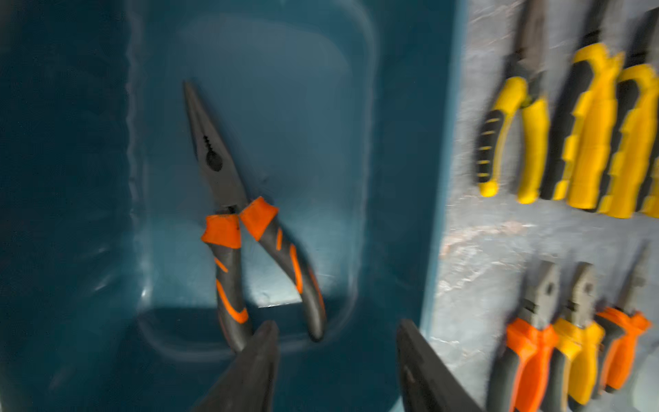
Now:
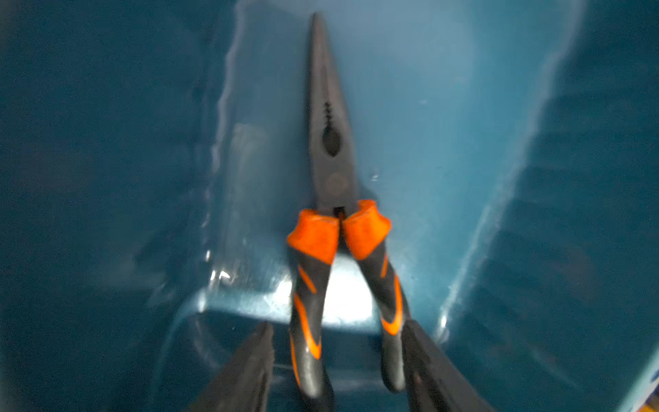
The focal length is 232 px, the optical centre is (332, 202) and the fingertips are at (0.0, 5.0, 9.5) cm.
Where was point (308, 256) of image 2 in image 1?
[215, 246]
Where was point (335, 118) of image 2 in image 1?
[213, 145]
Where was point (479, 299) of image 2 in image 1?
[368, 254]
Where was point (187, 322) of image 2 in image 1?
[139, 320]
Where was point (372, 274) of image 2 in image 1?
[272, 250]
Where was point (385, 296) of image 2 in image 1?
[285, 265]
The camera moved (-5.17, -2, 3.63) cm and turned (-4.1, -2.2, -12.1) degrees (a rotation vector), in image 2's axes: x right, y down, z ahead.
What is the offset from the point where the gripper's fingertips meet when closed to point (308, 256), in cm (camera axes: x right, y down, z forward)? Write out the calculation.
In image 1: (215, 246)
Lens distortion: small
With the camera's turn undone = (215, 246) rotated by (4.1, 2.2, 12.1) degrees = (222, 205)
Parallax in x = 222 - 308 = -86 px
Pixels from centre = 222 - 332 = -110 px
Depth = (focal length · move right - pixels from centre · move ahead) / parallax = (232 · (-5.17) - (-110) · 3.63) / (-86) = (-1199.44 - (-399.3)) / (-86) = -800.14 / (-86) = 9.3 cm
Right of the camera ≈ -1.0 cm
Down from the camera ≈ 2.0 cm
Offset = (right, down, depth) - fingertips = (-1.0, 2.0, 9.3) - (0.0, 5.0, 9.5) = (-1.0, -3.0, -0.2) cm
Between the fingers? no
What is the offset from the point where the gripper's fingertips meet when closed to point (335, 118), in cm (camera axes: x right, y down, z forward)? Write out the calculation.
In image 1: (213, 145)
Lens distortion: small
With the camera's turn undone = (213, 145) rotated by (4.1, 2.2, 12.1) degrees = (238, 105)
Parallax in x = 238 - 335 = -97 px
Pixels from centre = 238 - 332 = -94 px
Depth = (focal length · move right - pixels from centre · move ahead) / parallax = (232 · (-5.17) - (-94) · 3.63) / (-97) = (-1199.44 - (-341.22)) / (-97) = -858.22 / (-97) = 8.8 cm
Right of the camera ≈ 0.1 cm
Down from the camera ≈ -3.0 cm
Offset = (right, down, depth) - fingertips = (0.1, -3.0, 8.8) - (0.0, 5.0, 9.5) = (0.1, -8.0, -0.7) cm
Between the fingers? no
